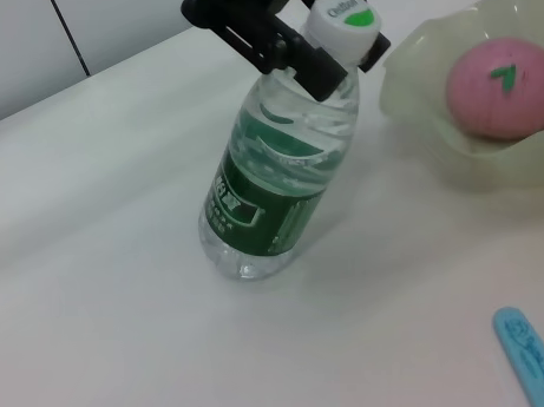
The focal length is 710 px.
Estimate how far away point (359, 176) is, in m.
0.482
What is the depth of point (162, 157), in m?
0.610
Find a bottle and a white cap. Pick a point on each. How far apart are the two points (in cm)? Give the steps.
Bottle: at (289, 142), depth ≈ 36.3 cm
White cap: at (342, 26), depth ≈ 33.6 cm
Gap across the image ≈ 5.9 cm
Depth gap = 36.3 − 33.6 = 2.7 cm
Distance = √(gap across the image² + depth gap²) = √(5.9² + 2.7²) = 6.5 cm
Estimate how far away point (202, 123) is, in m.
0.639
